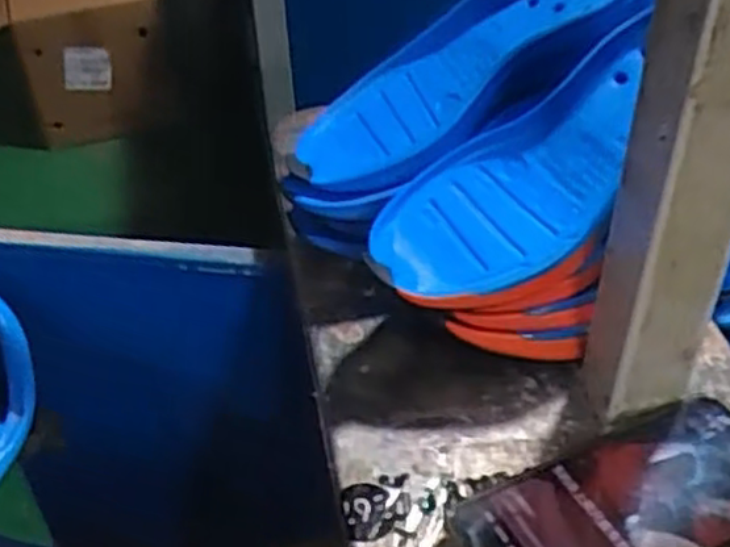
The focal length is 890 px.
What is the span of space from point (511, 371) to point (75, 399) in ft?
1.696

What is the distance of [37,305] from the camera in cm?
80.0

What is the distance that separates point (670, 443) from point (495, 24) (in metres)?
0.270

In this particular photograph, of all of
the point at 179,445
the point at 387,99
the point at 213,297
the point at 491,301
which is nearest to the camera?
the point at 491,301

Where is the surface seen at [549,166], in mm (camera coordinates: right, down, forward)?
(100, -59, 494)

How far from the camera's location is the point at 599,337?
49.2 cm

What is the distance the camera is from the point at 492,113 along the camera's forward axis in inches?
20.60

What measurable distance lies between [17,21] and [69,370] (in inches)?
59.23

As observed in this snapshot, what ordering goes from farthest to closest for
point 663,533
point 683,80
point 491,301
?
point 491,301 → point 663,533 → point 683,80

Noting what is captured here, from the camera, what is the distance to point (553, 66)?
508 mm

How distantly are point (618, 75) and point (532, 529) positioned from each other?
244 millimetres

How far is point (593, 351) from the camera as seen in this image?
19.55 inches

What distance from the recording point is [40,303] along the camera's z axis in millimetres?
798

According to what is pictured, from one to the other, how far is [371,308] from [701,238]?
0.711 feet

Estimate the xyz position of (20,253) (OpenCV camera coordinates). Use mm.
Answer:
(-301, -18, 758)

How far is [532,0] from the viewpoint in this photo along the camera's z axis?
555 millimetres

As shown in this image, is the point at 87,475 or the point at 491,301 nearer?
the point at 491,301

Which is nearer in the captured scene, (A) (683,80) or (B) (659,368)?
(A) (683,80)

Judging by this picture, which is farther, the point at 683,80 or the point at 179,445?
the point at 179,445

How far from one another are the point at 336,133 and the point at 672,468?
286mm

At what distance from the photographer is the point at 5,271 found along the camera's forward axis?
784 millimetres

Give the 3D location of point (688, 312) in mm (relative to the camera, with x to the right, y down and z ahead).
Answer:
(153, 18, 435)

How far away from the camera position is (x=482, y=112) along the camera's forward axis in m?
0.525
